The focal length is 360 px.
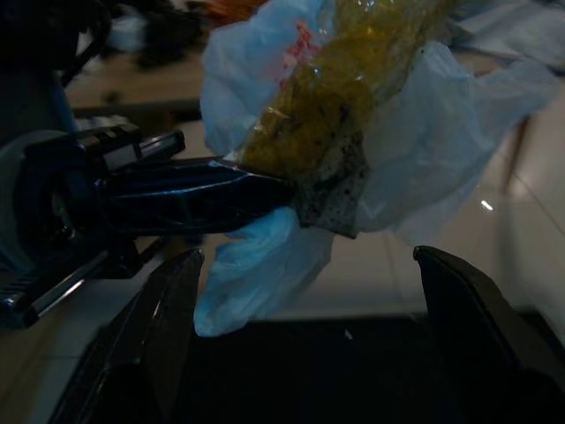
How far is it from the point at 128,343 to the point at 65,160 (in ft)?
0.279

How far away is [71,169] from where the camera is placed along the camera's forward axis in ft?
0.417

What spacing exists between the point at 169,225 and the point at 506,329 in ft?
0.345

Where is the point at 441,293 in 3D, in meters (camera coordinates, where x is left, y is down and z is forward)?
(-0.042, 0.023, 0.094)

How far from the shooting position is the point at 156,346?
2.82 inches

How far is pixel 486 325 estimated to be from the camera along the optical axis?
72 millimetres

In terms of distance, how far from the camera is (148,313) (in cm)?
7.4

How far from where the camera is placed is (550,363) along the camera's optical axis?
6.3 centimetres

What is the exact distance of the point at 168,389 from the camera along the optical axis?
0.077 metres

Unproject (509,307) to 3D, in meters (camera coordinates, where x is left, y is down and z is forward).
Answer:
(-0.049, 0.022, 0.077)

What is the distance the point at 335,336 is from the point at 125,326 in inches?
33.00

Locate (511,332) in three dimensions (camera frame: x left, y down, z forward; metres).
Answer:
(-0.044, 0.024, 0.069)

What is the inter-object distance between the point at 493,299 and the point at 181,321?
0.072 metres

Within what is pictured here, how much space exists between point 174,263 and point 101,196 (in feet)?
0.182

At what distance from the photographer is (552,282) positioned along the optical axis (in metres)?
0.880

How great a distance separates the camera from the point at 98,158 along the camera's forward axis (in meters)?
0.127

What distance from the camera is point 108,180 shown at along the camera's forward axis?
0.130 m
